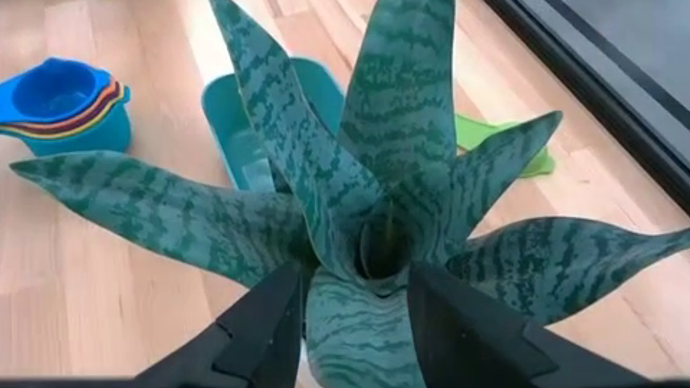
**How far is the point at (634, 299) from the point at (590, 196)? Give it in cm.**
Just about 9.0 centimetres.

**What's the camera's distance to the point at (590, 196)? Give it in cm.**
Approximately 38.6 centimetres.

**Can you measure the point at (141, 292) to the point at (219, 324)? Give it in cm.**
Just about 27.4 centimetres.

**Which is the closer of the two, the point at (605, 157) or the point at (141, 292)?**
Closer: the point at (141, 292)

